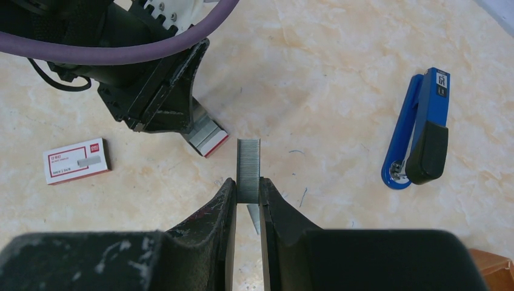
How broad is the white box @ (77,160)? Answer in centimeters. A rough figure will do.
approx. 4cm
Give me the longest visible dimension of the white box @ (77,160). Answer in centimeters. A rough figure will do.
approx. 7cm
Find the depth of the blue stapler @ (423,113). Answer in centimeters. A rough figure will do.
approx. 29cm
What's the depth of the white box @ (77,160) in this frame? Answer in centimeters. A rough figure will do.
approx. 30cm
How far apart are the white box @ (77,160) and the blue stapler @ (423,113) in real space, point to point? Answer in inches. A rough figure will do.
approx. 16in
